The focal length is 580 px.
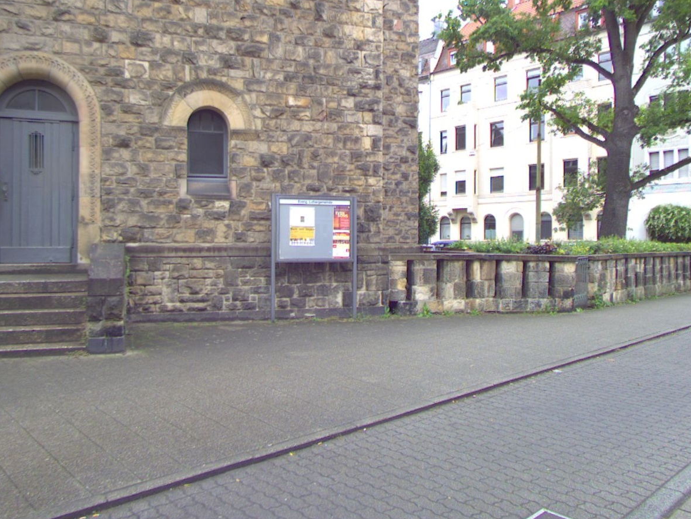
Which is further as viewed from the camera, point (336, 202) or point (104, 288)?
point (336, 202)

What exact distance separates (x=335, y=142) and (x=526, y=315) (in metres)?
4.62

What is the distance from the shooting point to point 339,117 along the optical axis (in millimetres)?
10003

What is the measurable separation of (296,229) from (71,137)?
3.77 m

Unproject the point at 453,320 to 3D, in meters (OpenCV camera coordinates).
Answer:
(1.78, 0.97, 9.85)

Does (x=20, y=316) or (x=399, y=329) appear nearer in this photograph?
(x=20, y=316)

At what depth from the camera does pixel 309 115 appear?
980cm

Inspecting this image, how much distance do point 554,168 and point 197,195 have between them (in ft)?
130

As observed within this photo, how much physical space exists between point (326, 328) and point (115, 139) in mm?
4253

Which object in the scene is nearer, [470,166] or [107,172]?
[107,172]

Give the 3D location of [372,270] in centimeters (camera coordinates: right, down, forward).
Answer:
(45, 18, 1020)

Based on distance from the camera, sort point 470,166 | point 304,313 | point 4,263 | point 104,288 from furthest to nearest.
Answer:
point 470,166
point 304,313
point 4,263
point 104,288

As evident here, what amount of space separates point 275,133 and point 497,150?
4091 centimetres

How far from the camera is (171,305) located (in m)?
9.01

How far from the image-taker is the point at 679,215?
123 feet

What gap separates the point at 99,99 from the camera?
8657 millimetres

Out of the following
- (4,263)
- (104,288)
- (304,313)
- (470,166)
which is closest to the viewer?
(104,288)

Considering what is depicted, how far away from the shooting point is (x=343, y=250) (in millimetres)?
9764

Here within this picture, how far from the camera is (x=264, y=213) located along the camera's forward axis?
31.5 feet

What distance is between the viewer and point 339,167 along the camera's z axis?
10.0 metres

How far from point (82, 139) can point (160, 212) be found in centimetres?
156

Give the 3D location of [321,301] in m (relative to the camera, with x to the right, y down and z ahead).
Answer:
(-0.41, 0.68, 9.85)

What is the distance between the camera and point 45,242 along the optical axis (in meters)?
8.70
